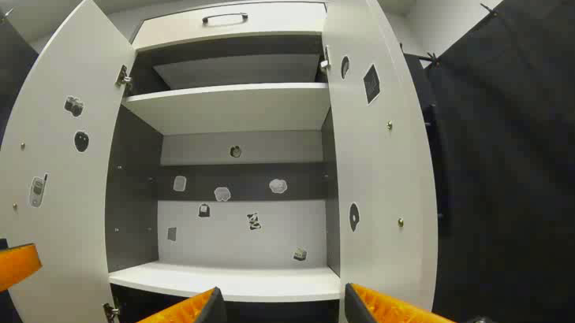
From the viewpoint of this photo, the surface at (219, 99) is 507 mm away.
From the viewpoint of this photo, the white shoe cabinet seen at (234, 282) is 439 mm away.
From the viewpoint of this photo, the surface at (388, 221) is 221 mm away.
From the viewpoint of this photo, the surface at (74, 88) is 287 mm away.
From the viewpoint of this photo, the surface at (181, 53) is 518 mm away.
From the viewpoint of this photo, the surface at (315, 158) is 711 mm away.
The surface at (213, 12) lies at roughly 503 mm from the camera.
